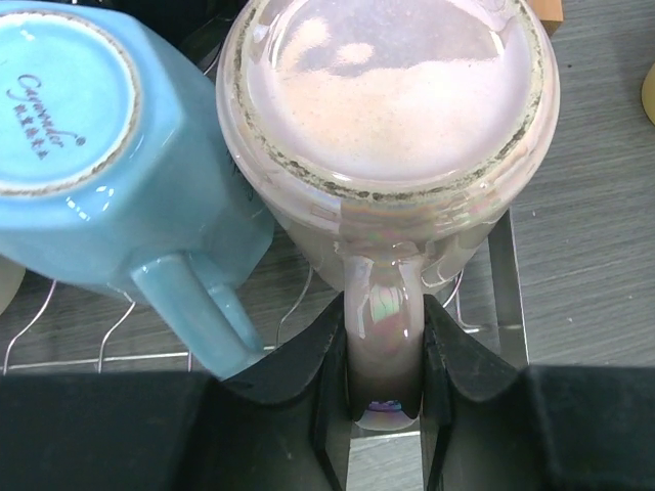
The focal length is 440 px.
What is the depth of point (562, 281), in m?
0.280
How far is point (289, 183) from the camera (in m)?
0.098
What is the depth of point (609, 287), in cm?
28.4
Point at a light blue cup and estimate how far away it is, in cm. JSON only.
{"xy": [108, 198], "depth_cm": 10.4}
